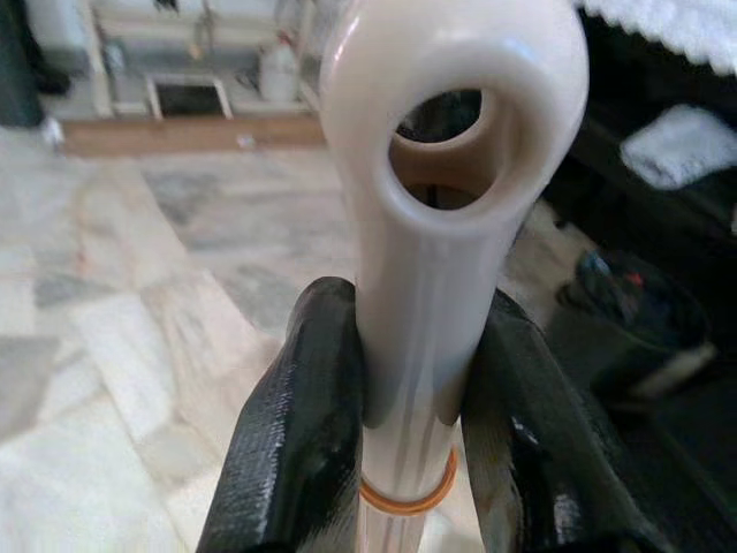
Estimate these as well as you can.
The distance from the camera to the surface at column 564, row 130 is 63 millimeters.
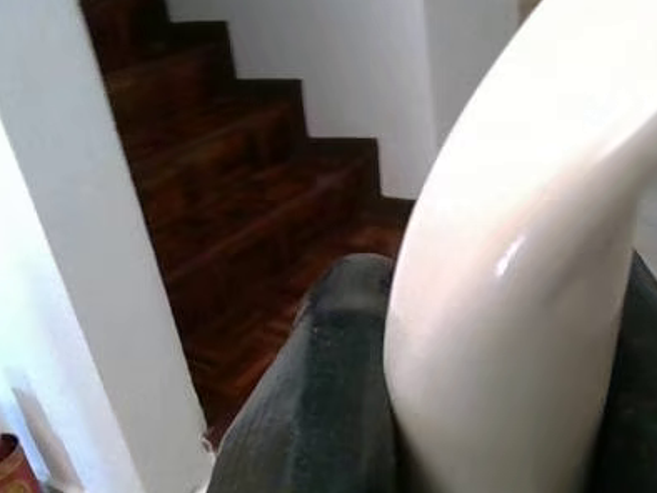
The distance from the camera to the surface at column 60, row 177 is 854 millimeters.
